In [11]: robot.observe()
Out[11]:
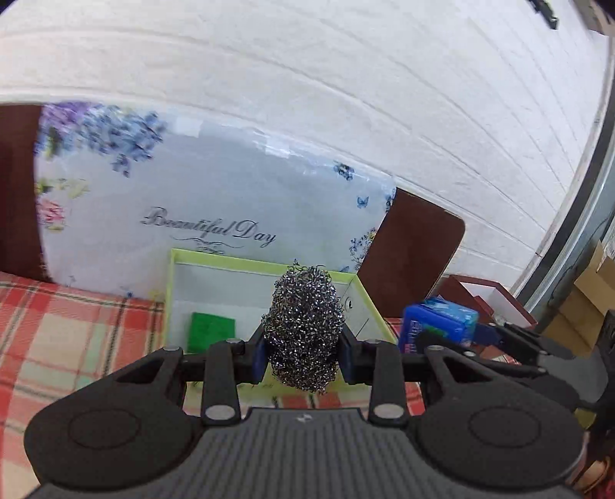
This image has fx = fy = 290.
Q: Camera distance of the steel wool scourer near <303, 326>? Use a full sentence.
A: The steel wool scourer near <303, 326> is at a depth of 126 millimeters.
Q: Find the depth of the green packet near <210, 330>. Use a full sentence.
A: The scene depth at the green packet near <210, 330> is 346 millimeters.
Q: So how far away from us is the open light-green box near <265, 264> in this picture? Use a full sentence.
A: The distance from the camera to the open light-green box near <265, 264> is 389 millimeters.
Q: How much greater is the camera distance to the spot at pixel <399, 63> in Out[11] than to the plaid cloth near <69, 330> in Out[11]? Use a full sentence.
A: The difference in camera distance, the spot at pixel <399, 63> in Out[11] minus the plaid cloth near <69, 330> in Out[11], is 41 millimeters.
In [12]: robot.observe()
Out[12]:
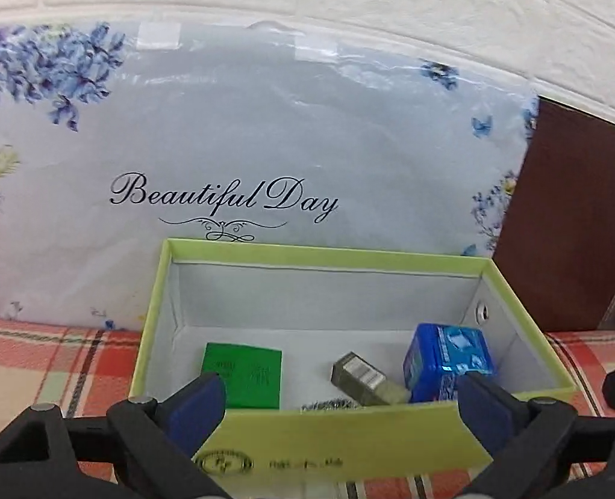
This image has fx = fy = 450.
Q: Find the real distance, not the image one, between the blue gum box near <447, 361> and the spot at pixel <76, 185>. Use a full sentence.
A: The blue gum box near <447, 361> and the spot at pixel <76, 185> are 307 millimeters apart.
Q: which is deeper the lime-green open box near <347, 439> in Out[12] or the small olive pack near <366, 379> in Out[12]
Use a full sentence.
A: Comparing the lime-green open box near <347, 439> in Out[12] with the small olive pack near <366, 379> in Out[12], the object at greater depth is the small olive pack.
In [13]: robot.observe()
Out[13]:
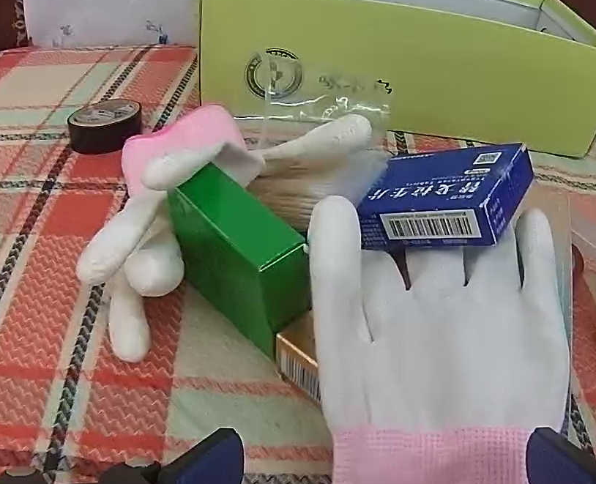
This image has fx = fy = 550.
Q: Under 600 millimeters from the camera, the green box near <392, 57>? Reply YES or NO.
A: YES
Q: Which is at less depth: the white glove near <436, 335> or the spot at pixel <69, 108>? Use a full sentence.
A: Weighing the white glove near <436, 335> against the spot at pixel <69, 108> for camera distance, the nearer is the white glove near <436, 335>.
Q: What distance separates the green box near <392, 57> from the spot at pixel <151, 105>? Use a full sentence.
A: The green box near <392, 57> and the spot at pixel <151, 105> sit about 161 millimeters from each other.
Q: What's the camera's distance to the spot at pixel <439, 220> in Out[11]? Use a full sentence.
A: The camera is separated from the spot at pixel <439, 220> in Out[11] by 460 millimeters.
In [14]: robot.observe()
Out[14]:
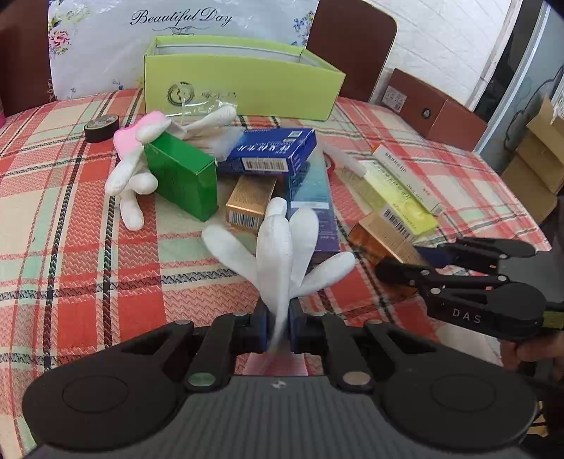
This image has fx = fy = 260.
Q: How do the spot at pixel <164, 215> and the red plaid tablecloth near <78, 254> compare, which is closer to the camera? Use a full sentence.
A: Between the spot at pixel <164, 215> and the red plaid tablecloth near <78, 254>, the one that comes first in depth is the red plaid tablecloth near <78, 254>.
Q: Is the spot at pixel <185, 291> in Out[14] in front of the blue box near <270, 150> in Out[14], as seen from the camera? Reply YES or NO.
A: YES
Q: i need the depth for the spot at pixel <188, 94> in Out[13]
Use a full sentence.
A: From the lens, the spot at pixel <188, 94> in Out[13] is about 371 millimeters away.
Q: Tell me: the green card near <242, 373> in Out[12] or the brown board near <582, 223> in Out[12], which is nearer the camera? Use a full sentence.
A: Comparing the green card near <242, 373> in Out[12] with the brown board near <582, 223> in Out[12], the nearer to the camera is the green card.
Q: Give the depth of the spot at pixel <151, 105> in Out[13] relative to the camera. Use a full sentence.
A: The spot at pixel <151, 105> in Out[13] appears at a camera distance of 356 millimeters.
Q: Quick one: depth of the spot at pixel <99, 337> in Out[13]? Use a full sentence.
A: The z-distance from the camera to the spot at pixel <99, 337> in Out[13] is 214 millimeters.
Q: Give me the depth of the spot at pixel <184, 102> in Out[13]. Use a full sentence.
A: Judging by eye, the spot at pixel <184, 102> in Out[13] is 362 millimeters from the camera.
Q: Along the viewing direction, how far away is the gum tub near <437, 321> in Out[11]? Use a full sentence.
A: The photo places the gum tub near <437, 321> in Out[11] at a depth of 206 millimeters.
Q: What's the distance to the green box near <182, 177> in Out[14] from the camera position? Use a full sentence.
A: Along the camera's viewing axis, the green box near <182, 177> in Out[14] is 174 millimeters out.
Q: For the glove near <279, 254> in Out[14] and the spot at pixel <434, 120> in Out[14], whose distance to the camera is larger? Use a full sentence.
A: Of the glove near <279, 254> in Out[14] and the spot at pixel <434, 120> in Out[14], the one with the larger depth is the spot at pixel <434, 120> in Out[14].
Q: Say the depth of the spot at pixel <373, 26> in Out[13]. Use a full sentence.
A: The distance between the camera and the spot at pixel <373, 26> in Out[13] comes out to 305 millimeters.
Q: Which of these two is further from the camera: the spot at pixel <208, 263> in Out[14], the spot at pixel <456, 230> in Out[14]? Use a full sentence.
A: In terms of distance to the camera, between the spot at pixel <208, 263> in Out[14] and the spot at pixel <456, 230> in Out[14] the larger belongs to the spot at pixel <456, 230> in Out[14].
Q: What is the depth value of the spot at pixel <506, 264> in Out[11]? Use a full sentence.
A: The estimated depth of the spot at pixel <506, 264> in Out[11] from the camera is 675 millimeters.
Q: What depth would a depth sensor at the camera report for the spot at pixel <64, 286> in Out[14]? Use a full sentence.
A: From where the picture was taken, the spot at pixel <64, 286> in Out[14] is about 140 millimeters away.
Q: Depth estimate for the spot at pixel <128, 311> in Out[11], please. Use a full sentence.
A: The spot at pixel <128, 311> in Out[11] is at a depth of 335 millimeters.
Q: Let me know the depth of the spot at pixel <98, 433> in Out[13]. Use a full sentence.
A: Along the camera's viewing axis, the spot at pixel <98, 433> in Out[13] is 181 millimeters out.
